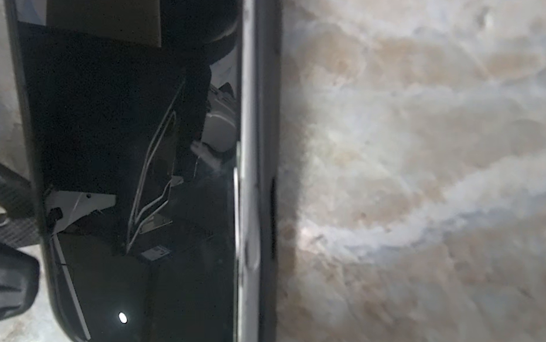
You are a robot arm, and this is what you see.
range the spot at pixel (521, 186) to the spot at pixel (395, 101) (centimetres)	2.6
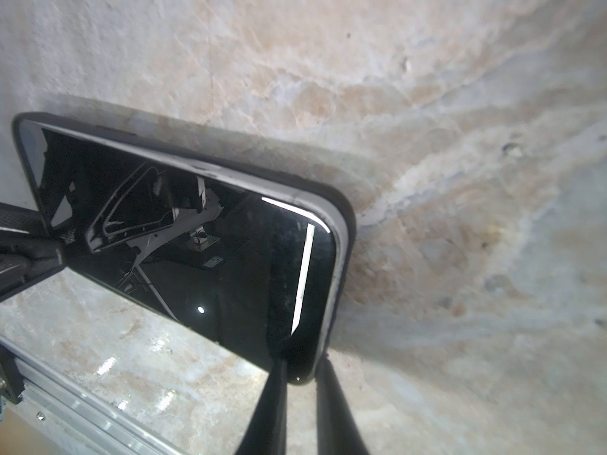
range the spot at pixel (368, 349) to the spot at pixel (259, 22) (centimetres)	11.0
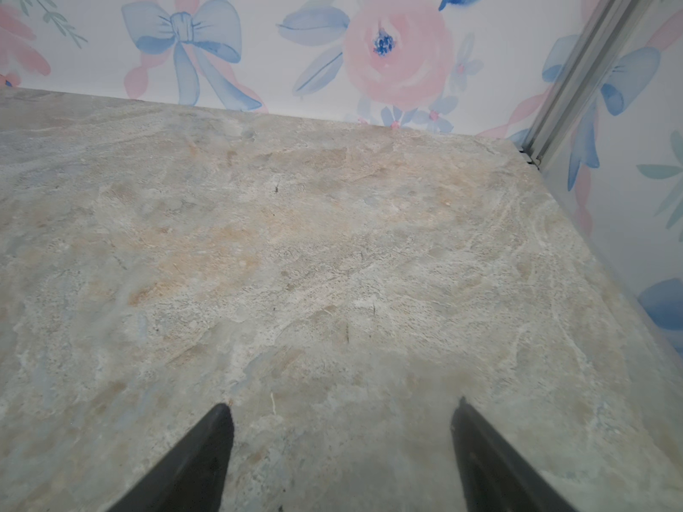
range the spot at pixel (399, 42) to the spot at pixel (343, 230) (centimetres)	26.9
